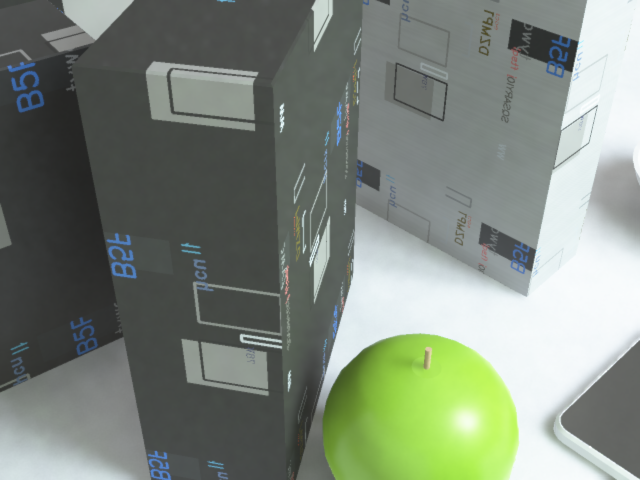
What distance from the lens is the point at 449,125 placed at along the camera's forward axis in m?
0.47

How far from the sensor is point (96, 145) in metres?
0.28

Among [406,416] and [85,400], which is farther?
[85,400]

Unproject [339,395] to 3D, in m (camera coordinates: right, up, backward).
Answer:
(0.008, -0.063, -0.351)

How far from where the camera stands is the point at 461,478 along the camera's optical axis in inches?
12.89

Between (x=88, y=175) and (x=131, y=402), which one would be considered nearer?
(x=88, y=175)

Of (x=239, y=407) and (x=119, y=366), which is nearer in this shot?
(x=239, y=407)

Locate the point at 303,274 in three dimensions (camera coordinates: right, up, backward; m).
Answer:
(-0.006, -0.014, -0.339)

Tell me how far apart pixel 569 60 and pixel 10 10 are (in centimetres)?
25.6

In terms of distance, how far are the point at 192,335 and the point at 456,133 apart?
0.21 meters

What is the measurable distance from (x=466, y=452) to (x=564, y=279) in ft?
0.66

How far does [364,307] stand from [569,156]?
0.14 m

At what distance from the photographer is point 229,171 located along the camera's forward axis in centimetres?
27.1

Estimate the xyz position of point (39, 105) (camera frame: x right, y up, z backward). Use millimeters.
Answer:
(-118, 57, -363)

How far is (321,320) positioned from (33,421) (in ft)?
0.49

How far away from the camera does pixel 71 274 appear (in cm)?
41.9

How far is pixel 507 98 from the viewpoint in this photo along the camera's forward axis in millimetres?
433

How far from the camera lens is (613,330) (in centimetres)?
46.7

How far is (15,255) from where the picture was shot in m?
0.39

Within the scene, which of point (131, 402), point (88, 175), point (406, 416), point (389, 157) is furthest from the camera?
point (389, 157)

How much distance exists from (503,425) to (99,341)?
0.723ft

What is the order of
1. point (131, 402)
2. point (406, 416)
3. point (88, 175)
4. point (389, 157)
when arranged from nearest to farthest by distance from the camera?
1. point (406, 416)
2. point (88, 175)
3. point (131, 402)
4. point (389, 157)

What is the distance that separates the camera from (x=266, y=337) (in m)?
0.31
